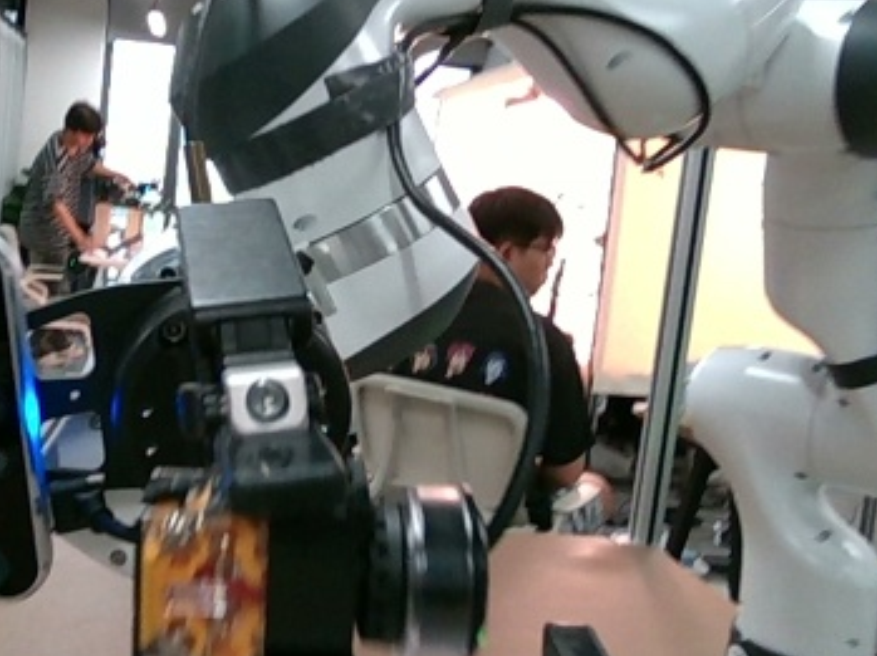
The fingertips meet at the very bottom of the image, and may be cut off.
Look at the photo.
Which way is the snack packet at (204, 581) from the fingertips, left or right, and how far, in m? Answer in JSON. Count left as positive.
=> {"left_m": 0.019}
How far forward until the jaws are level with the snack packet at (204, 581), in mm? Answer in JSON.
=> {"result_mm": 80}
